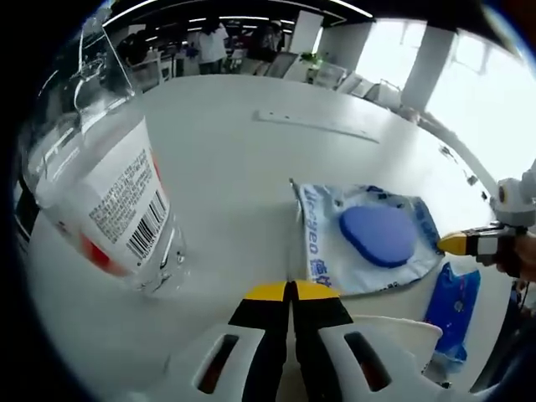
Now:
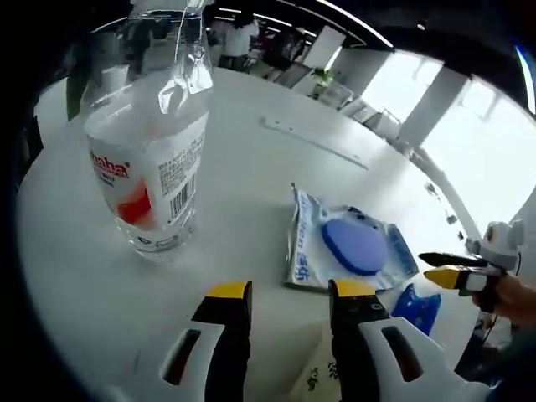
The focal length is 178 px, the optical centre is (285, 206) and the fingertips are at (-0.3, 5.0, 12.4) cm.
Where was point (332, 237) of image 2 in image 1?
[352, 229]
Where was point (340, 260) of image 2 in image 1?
[365, 256]
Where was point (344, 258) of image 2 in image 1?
[368, 252]
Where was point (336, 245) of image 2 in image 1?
[357, 239]
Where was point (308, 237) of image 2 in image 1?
[323, 237]
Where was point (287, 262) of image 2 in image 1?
[299, 274]
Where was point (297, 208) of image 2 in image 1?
[300, 208]
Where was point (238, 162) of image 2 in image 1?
[232, 165]
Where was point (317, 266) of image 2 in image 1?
[339, 270]
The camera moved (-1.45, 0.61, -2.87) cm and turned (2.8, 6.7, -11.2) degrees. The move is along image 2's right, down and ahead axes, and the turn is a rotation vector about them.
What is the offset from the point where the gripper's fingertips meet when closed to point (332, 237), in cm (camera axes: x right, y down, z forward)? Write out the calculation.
In image 1: (352, 229)
Lens distortion: too large to triangulate
Depth ≈ 19.3 cm
Right of the camera ≈ 5.3 cm
Down from the camera ≈ 3.5 cm
Offset = (right, down, depth) − fingertips = (5.3, 3.5, 19.3) − (-0.3, 5.0, 12.4) = (5.6, -1.5, 6.9) cm
Is that point where the fingertips would close? no
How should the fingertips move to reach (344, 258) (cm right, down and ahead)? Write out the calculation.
In image 1: (368, 252)
Lens distortion: too large to triangulate
Depth ≈ 18.0 cm
Right of the camera ≈ 6.4 cm
Down from the camera ≈ 5.6 cm
Offset = (right, down, depth) − fingertips = (6.4, 5.6, 18.0) − (-0.3, 5.0, 12.4) = (6.7, 0.6, 5.6) cm
Is that point where the fingertips would close? no
